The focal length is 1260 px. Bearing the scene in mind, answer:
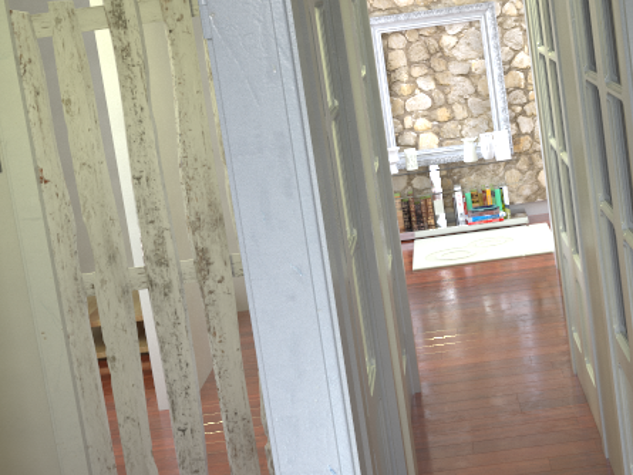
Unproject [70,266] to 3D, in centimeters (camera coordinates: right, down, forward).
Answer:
(-94, 11, 498)

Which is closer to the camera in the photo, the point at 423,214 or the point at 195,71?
the point at 195,71

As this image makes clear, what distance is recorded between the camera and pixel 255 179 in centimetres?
193

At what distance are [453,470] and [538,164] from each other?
17.8ft

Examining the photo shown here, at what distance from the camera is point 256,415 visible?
6.37m

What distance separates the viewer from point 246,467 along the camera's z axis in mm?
5081

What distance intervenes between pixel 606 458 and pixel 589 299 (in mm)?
671

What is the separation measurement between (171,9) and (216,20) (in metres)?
2.94

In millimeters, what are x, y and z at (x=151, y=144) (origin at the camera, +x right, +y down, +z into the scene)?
(-626, -358, 4865)

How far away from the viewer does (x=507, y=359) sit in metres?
6.62

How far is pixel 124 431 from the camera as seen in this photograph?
5101 mm

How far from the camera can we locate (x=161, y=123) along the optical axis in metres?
6.82

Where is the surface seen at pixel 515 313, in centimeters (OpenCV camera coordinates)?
(119, 45, 747)

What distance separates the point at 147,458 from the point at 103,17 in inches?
68.3

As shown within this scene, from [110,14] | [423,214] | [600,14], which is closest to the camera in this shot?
[600,14]

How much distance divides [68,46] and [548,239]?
525 cm

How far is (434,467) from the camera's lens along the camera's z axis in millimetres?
5313

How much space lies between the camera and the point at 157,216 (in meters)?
4.92

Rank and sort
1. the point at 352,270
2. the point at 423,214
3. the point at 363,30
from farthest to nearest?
1. the point at 423,214
2. the point at 363,30
3. the point at 352,270

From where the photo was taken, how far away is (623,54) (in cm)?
306

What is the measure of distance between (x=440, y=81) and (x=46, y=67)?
332 centimetres

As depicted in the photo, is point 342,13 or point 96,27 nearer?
point 342,13

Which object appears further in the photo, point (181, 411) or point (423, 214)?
point (423, 214)
